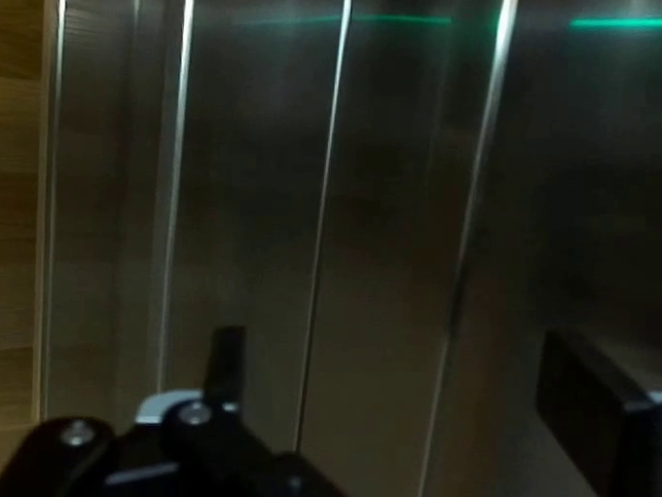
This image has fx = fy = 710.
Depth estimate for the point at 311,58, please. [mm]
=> About 314 millimetres.
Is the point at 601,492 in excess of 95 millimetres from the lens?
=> Yep.
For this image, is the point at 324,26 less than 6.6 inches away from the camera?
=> Nope.
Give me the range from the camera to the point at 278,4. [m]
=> About 0.328 metres.
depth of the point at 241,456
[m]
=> About 0.103 metres.
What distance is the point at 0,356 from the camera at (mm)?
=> About 862 millimetres.
